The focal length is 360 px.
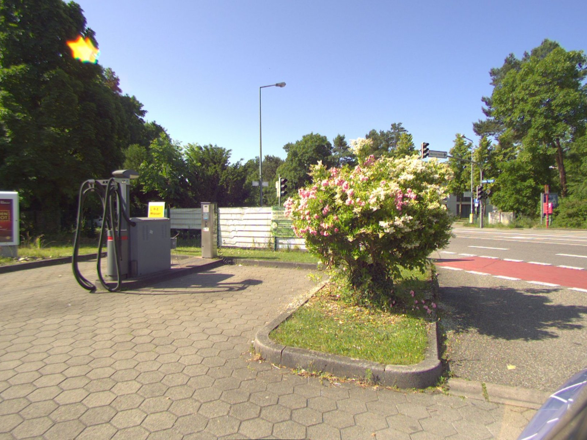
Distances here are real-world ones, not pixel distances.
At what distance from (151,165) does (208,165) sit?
2.98m

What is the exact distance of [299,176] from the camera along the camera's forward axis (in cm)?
6929

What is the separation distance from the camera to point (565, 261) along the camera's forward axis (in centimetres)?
988

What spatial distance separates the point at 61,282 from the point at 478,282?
27.3 feet

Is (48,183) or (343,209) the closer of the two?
(343,209)

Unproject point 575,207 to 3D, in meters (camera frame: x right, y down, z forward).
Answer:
(21.86, -0.96, 29.78)

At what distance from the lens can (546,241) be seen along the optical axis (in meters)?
14.5

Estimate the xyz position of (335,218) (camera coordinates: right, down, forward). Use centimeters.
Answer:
(54, -1, 478)

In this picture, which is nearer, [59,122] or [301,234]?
[301,234]

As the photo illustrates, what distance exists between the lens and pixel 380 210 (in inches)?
183

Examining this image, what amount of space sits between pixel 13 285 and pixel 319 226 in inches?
233

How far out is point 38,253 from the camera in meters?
10.1

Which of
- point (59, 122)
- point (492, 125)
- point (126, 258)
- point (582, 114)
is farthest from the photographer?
point (492, 125)

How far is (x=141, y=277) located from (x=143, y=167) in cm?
1336

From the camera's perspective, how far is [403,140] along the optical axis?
5742 centimetres

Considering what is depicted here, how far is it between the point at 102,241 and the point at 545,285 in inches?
326

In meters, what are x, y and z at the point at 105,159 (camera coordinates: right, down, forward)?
(-7.89, -2.44, 14.83)

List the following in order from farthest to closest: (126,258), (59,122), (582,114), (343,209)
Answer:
(582,114) > (59,122) > (126,258) > (343,209)

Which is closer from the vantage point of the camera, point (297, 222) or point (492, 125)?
point (297, 222)

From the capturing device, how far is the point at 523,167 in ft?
115

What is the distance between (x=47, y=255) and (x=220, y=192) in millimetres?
11484

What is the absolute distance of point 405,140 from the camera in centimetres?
5724

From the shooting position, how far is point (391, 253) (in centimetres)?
502
